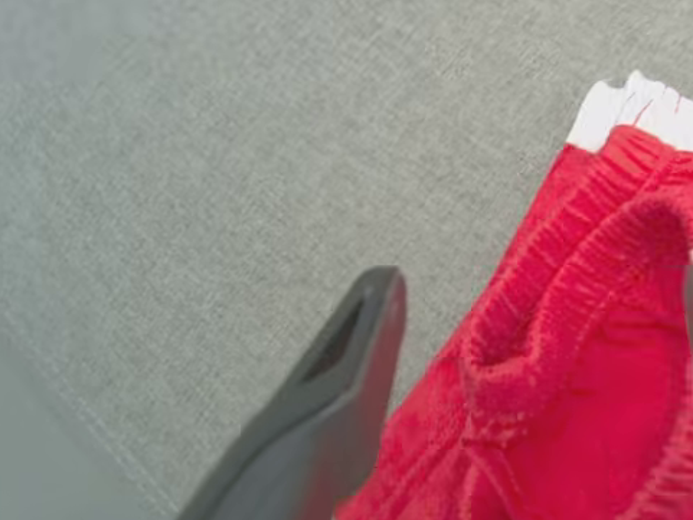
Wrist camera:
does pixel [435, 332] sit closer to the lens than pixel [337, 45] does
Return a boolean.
true

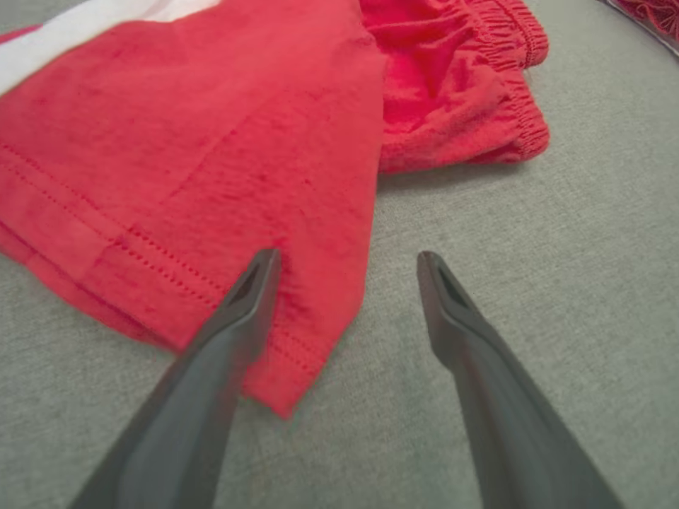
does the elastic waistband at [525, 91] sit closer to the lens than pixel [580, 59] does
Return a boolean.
true

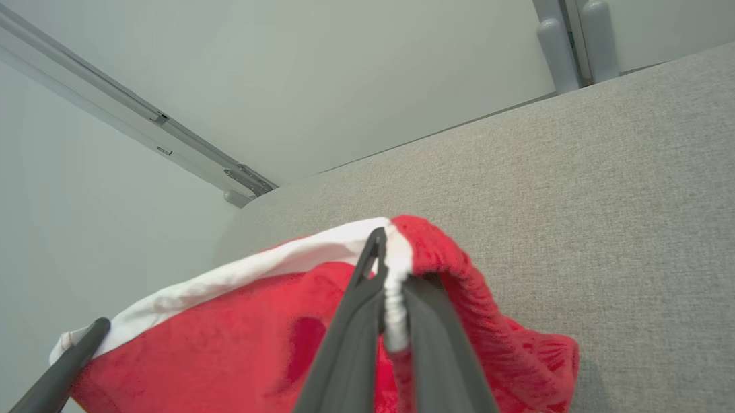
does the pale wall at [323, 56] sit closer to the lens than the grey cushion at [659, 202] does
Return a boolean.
false

